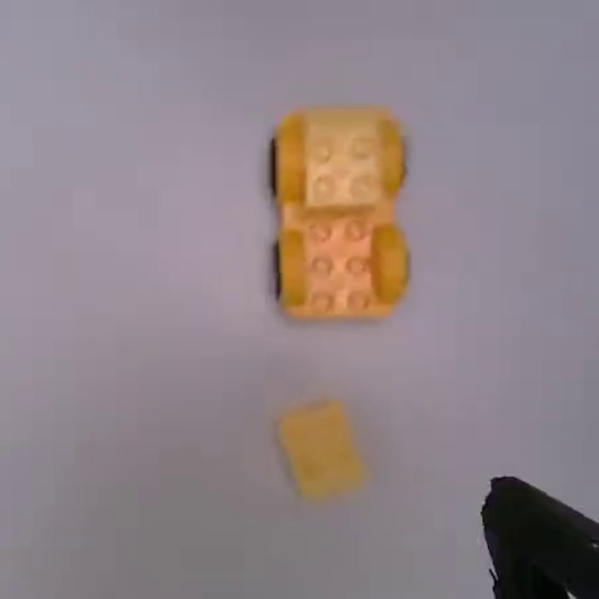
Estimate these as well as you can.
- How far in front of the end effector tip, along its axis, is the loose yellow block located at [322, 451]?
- 12.1 cm
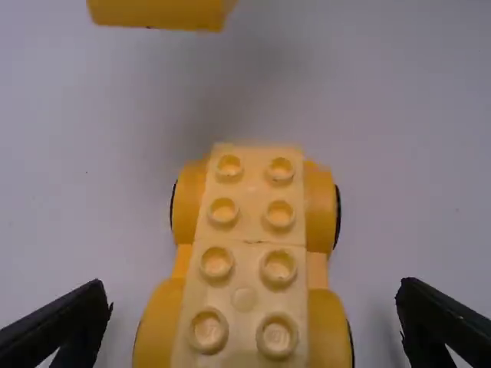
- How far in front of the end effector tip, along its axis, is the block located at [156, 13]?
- 1.4 cm
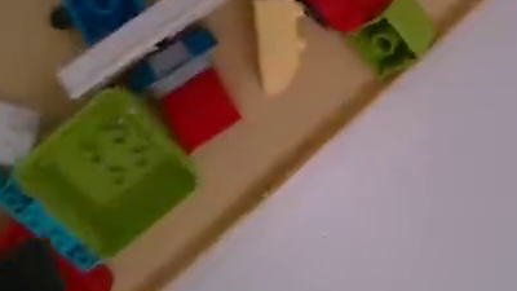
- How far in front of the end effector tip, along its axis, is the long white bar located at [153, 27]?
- 14.8 cm
